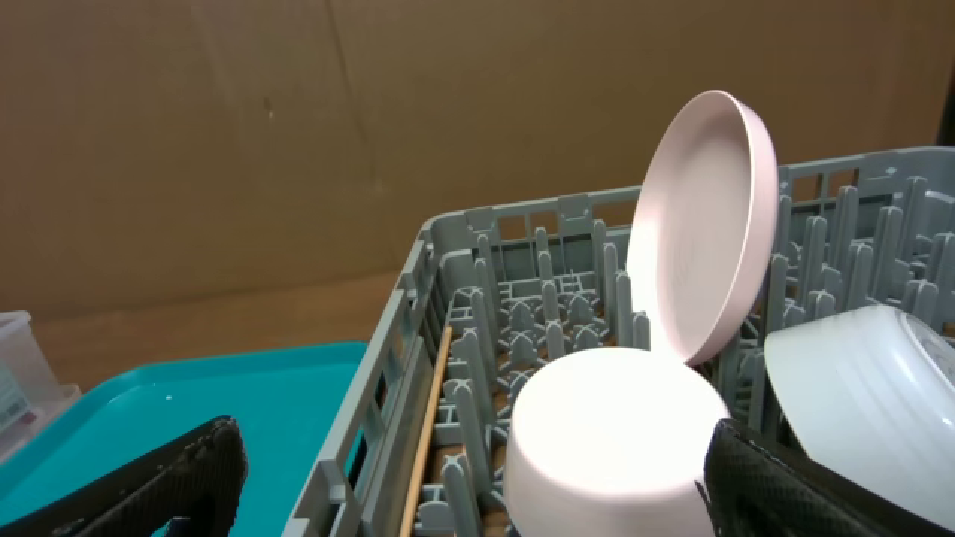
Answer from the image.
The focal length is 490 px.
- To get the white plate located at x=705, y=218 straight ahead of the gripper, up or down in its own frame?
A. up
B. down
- B
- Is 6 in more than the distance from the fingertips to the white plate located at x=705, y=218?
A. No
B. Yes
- A
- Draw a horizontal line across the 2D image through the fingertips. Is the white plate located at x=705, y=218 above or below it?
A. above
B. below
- A
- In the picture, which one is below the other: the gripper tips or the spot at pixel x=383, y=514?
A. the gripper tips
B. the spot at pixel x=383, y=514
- B
